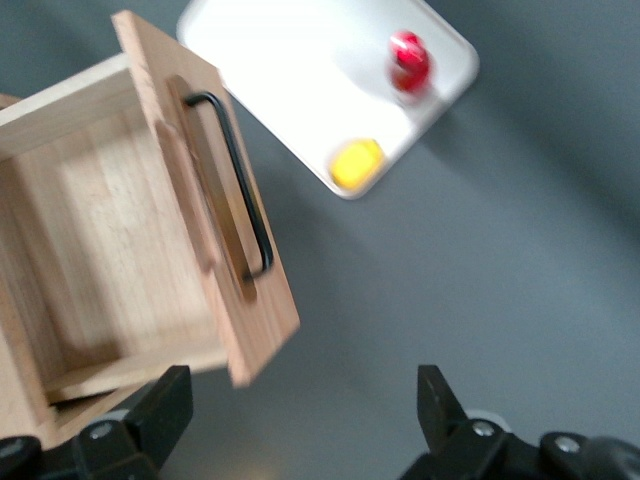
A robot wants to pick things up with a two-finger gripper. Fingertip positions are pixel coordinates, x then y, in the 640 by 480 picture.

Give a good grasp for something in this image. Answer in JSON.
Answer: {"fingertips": [[337, 145], [375, 182]]}

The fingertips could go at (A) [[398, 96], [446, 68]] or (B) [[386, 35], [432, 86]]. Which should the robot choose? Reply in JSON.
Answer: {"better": "B", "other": "slips"}

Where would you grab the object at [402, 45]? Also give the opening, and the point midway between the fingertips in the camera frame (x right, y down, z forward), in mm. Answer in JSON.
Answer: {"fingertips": [[382, 70], [441, 62]], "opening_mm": 71, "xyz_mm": [107, -214, 471]}

